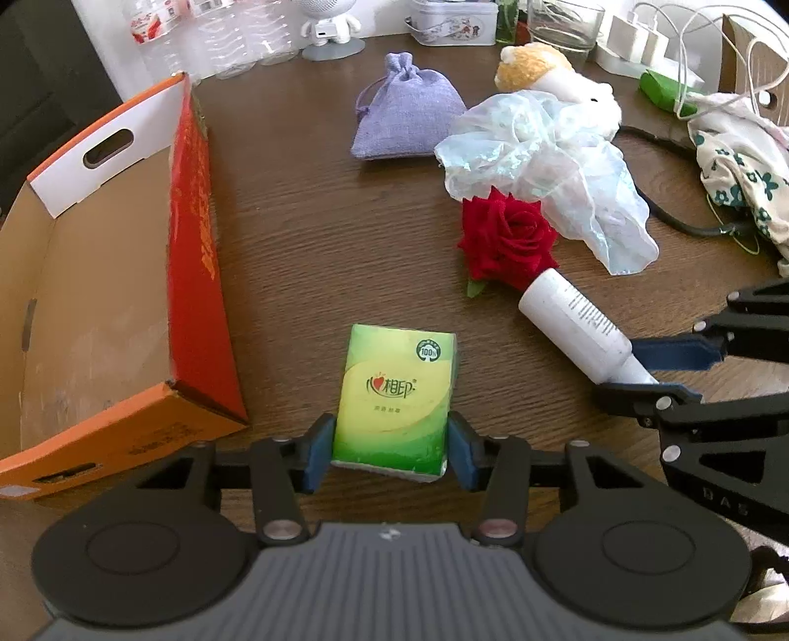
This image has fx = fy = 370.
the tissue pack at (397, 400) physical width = 5 cm
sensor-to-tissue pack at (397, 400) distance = 15 cm
